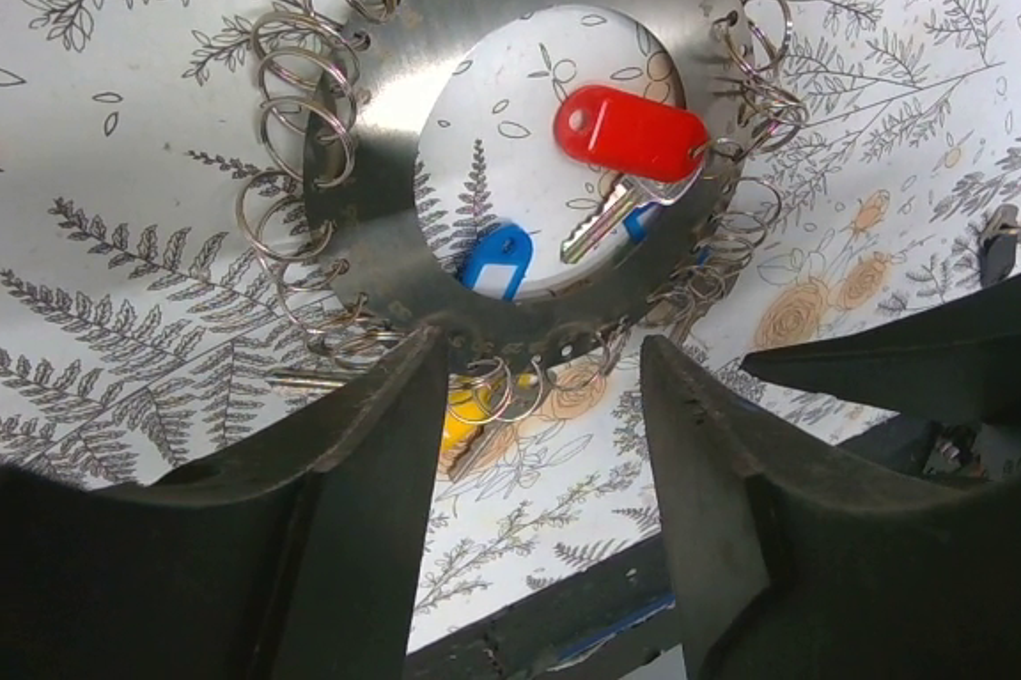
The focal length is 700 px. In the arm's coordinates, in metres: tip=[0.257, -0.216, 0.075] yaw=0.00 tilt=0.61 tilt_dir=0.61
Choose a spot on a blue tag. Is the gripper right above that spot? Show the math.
Blue tag: pixel (500, 255)
Going straight down, the gripper lands at: (439, 232)
Error right in the picture ≈ 0.016 m
Error up in the picture ≈ -0.009 m
Picture right, in the arm's axes = (cos(yaw), sin(yaw)) = (cos(0.00), sin(0.00)) = (1.000, 0.000)
Picture up, in the arm's axes = (-sin(yaw), cos(yaw)) = (0.000, 1.000)
Move = error right × picture right + error up × picture up = 0.016 × (1.000, 0.000) + (-0.009) × (0.000, 1.000) = (0.016, -0.009) m
Goal = tip + move = (0.257, -0.216) + (0.016, -0.009) = (0.273, -0.225) m
Length of the move = √(0.016² + (-0.009)²) = 0.018 m
Lined up (within 0.02 m)? 0.018 < 0.02, so yes
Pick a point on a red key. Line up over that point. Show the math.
Red key: pixel (615, 130)
Going straight down, the gripper lands at: (439, 232)
Error right in the picture ≈ 0.051 m
Error up in the picture ≈ 0.024 m
Picture right, in the arm's axes = (cos(yaw), sin(yaw)) = (cos(0.00), sin(0.00)) = (1.000, 0.000)
Picture up, in the arm's axes = (-sin(yaw), cos(yaw)) = (0.000, 1.000)
Move = error right × picture right + error up × picture up = 0.051 × (1.000, 0.000) + 0.024 × (0.000, 1.000) = (0.051, 0.024) m
Goal = tip + move = (0.257, -0.216) + (0.051, 0.024) = (0.308, -0.192) m
Length of the move = √(0.051² + 0.024²) = 0.056 m
Lined up already (within 0.02 m)? 0.056 ≥ 0.02, so no
